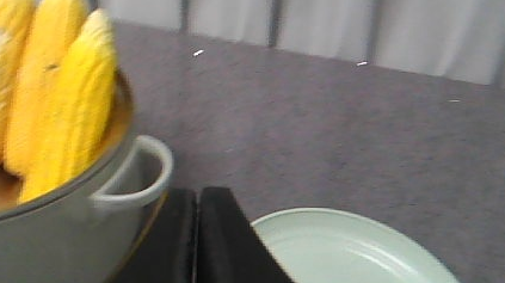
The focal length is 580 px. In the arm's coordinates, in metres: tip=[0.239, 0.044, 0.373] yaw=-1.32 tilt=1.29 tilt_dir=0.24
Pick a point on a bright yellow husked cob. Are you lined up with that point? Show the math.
Bright yellow husked cob: pixel (61, 12)
Going straight down, the gripper lands: below the picture
Gap right in the picture ≈ -0.098 m
Gap up in the picture ≈ 0.335 m
Picture right, in the arm's axes = (cos(yaw), sin(yaw)) = (cos(-1.32), sin(-1.32)) = (0.248, -0.969)
Picture up, in the arm's axes = (-sin(yaw), cos(yaw)) = (0.969, 0.248)
Move = gap right × picture right + gap up × picture up = -0.098 × (0.248, -0.969) + 0.335 × (0.969, 0.248) = (0.300, 0.178) m
Goal = tip + move = (0.239, 0.044) + (0.300, 0.178) = (0.539, 0.222) m
Distance to move = √(0.300² + 0.178²) = 0.349 m
Lined up (within 0.02 m)? 0.349 ≥ 0.02, so no
